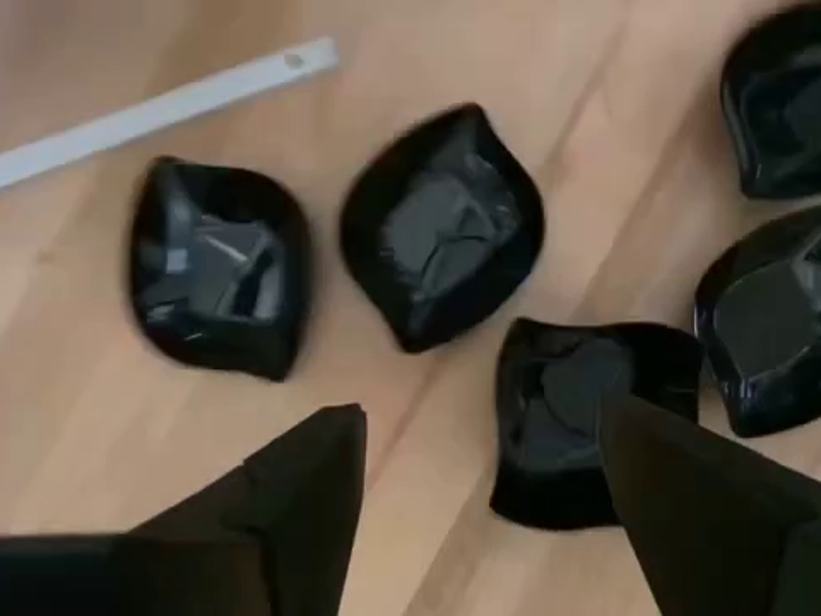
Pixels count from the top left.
Along the gripper's pointing direction, would the glossy black teardrop plate seen at (442, 216) lie beyond a 20 cm advance? Write 1 for yes and 0 for no.
Answer: 0
how far is the hand from the glossy black square dish seen at (794, 307) at the finger tips
Answer: Distance is 20.3 cm.
If I want the fingers aimed exactly at the glossy black teardrop plate seen at (442, 216), how do I shift them without going forward?
Answer: Translate 0.3 cm left and 1.2 cm up.
